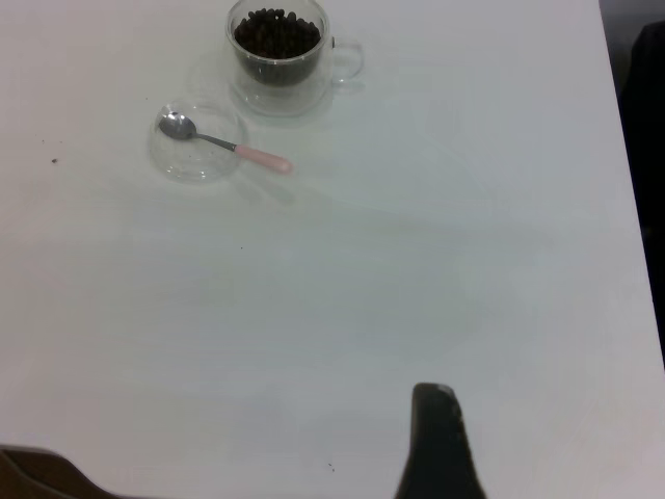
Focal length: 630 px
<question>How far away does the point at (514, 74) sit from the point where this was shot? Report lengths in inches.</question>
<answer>Estimated at 24.8 inches.</answer>
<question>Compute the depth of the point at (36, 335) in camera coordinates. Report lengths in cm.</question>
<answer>The point at (36, 335) sits about 47.7 centimetres away.</answer>
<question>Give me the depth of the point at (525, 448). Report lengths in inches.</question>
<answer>About 18.0 inches.</answer>
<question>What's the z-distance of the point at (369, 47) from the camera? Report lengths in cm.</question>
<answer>It's about 63.7 centimetres away.</answer>
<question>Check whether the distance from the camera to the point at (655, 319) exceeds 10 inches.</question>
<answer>Yes</answer>
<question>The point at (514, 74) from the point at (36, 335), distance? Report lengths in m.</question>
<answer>Roughly 0.492 metres.</answer>
